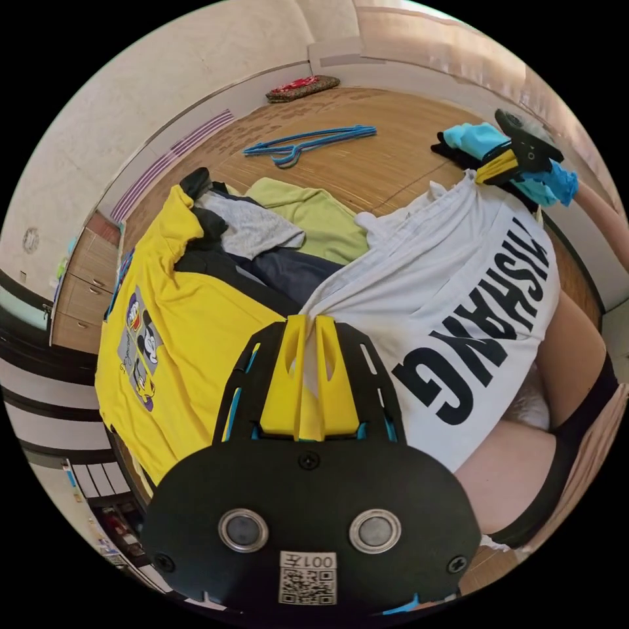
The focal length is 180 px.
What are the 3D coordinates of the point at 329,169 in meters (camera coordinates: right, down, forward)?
(0.030, -0.352, 0.350)

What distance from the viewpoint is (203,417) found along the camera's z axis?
0.591 feet

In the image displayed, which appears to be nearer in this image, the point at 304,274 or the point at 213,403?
the point at 213,403

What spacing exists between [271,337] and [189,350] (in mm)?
185

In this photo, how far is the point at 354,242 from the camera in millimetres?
247

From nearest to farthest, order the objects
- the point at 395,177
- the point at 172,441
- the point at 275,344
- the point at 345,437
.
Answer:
the point at 345,437 → the point at 275,344 → the point at 172,441 → the point at 395,177

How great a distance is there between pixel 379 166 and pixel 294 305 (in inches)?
15.42

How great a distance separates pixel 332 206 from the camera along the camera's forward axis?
0.295 m

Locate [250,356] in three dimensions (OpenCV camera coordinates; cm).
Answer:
(-3.3, 1.9, 8.9)

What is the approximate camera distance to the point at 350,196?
0.305 metres

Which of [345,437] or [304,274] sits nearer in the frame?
[345,437]

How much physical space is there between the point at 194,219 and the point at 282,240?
0.138 metres

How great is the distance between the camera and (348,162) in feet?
1.139

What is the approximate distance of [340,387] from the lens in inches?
3.01

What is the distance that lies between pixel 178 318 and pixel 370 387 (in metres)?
0.264

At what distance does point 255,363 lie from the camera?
85 mm

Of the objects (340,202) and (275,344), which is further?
(340,202)

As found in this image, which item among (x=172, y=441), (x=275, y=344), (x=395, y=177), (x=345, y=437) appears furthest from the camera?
(x=395, y=177)

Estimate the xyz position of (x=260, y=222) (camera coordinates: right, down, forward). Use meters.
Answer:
(-0.090, -0.154, 0.264)

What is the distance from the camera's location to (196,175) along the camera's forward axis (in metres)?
0.226

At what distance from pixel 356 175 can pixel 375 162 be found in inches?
3.19

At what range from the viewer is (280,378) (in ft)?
0.258

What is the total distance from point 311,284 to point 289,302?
0.147 ft
